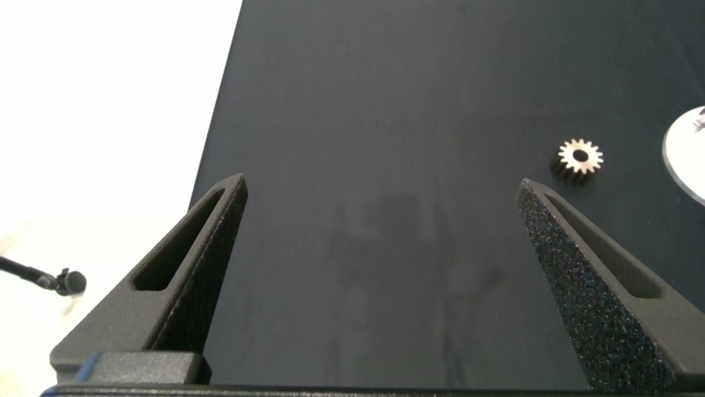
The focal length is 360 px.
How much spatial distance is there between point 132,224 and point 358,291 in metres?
0.291

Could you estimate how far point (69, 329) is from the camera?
38.9 cm

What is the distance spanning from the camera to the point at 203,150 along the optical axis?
469mm

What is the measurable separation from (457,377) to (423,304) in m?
0.069

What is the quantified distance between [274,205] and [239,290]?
10.2 centimetres

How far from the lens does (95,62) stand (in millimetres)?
585

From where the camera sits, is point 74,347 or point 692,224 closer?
point 74,347

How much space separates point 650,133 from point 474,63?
0.219 metres

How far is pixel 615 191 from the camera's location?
1.229ft

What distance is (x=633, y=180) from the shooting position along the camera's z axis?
37.7 centimetres

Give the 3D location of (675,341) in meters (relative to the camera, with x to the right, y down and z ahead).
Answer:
(0.061, 0.027, 0.067)

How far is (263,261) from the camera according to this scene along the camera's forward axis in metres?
0.390

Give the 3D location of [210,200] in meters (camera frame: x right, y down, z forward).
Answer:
(-0.043, 0.001, 0.108)

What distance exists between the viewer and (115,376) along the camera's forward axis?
0.202 feet

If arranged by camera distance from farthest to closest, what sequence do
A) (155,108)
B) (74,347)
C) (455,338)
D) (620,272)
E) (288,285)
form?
(155,108) → (288,285) → (455,338) → (620,272) → (74,347)

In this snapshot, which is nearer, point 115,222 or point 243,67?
point 115,222

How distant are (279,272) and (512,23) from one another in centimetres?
46.3

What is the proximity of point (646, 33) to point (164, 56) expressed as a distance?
0.691 meters

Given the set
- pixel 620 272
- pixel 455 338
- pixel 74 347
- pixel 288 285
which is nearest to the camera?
pixel 74 347

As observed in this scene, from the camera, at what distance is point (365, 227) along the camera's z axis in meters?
0.393

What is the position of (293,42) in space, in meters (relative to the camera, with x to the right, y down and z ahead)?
(-0.089, -0.236, 0.540)

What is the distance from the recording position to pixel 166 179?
0.457 meters
